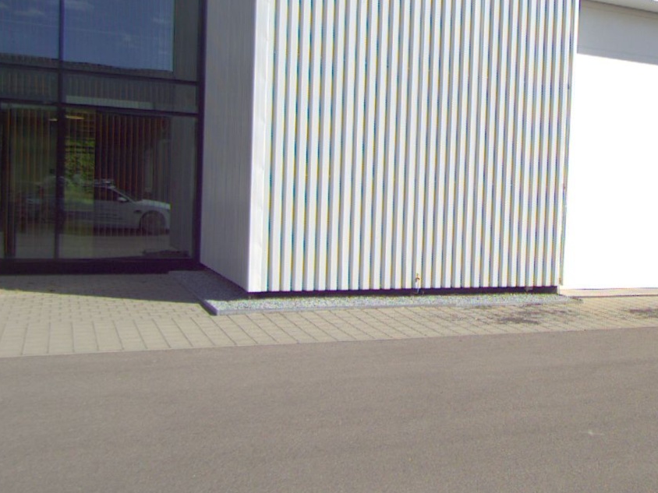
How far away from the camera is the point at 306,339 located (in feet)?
24.6

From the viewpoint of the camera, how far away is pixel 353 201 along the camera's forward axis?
9.89 m

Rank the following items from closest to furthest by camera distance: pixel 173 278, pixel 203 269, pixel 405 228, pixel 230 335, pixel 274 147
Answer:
1. pixel 230 335
2. pixel 274 147
3. pixel 405 228
4. pixel 173 278
5. pixel 203 269

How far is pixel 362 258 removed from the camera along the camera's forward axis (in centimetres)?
997

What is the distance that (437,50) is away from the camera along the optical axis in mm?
10109

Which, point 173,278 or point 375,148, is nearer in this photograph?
point 375,148

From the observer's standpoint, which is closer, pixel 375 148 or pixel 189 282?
pixel 375 148

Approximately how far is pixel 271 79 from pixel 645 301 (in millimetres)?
5845

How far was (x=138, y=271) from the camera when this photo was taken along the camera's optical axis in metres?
12.5

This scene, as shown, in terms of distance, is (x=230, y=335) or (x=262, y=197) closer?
(x=230, y=335)

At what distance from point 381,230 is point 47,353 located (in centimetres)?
460

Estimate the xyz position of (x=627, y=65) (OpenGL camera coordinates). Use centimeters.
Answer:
(484, 281, -1186)

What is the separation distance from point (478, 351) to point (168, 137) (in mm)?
7348

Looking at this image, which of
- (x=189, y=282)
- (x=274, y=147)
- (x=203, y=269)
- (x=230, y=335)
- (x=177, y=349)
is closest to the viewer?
(x=177, y=349)

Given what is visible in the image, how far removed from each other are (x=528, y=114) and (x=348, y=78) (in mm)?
2746

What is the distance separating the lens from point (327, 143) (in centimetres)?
974

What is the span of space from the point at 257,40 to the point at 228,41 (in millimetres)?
1529

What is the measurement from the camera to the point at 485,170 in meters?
10.5

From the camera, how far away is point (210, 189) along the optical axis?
1195 centimetres

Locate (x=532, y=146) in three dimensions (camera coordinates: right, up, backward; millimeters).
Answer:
(2916, 1376, -10681)

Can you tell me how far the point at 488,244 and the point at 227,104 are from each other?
160 inches

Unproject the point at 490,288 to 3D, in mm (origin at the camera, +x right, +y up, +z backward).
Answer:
(2298, -575, -10724)

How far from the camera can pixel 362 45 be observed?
9.79m
